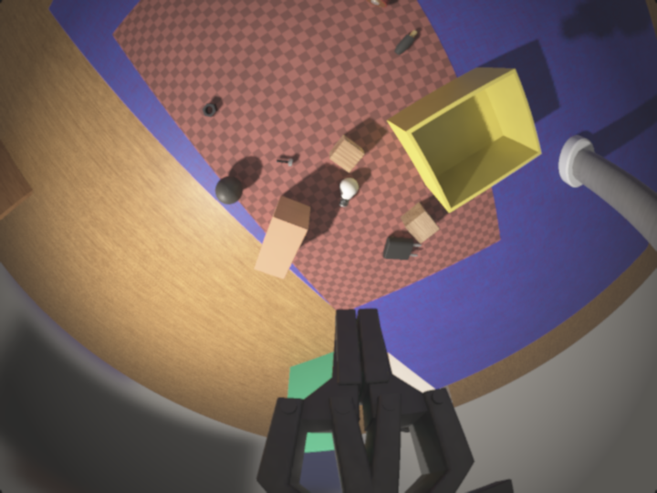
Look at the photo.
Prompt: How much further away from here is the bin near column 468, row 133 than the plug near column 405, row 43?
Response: roughly 2.6 inches

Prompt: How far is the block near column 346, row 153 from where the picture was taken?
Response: roughly 10.5 inches

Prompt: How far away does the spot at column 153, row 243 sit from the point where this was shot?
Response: roughly 50.4 inches

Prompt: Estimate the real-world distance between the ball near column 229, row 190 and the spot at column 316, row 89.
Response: roughly 6.1 inches

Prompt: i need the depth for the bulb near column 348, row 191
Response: roughly 11.8 inches

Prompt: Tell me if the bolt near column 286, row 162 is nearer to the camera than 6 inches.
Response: nope

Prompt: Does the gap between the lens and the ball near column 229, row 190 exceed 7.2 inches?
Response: yep

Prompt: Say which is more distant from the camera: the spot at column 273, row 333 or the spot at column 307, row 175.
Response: the spot at column 273, row 333

